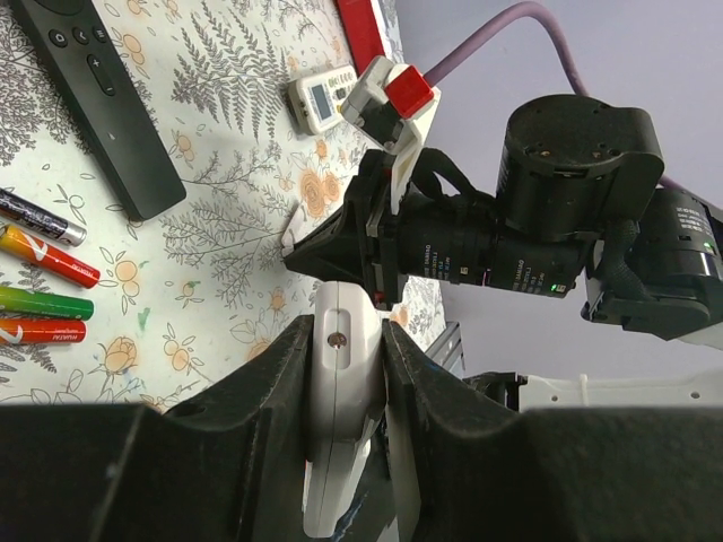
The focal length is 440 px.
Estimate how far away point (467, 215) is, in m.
0.273
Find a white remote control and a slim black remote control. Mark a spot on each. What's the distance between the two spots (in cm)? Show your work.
White remote control: at (318, 96), depth ≈ 39.7 cm
Slim black remote control: at (66, 33), depth ≈ 20.5 cm
Difference in the image plane ≈ 11.3 cm
Depth difference = 39.7 − 20.5 = 19.2 cm
Distance = √(difference in the image plane² + depth difference²) = √(11.3² + 19.2²) = 22.3 cm
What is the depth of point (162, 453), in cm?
3.9
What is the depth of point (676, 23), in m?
0.603
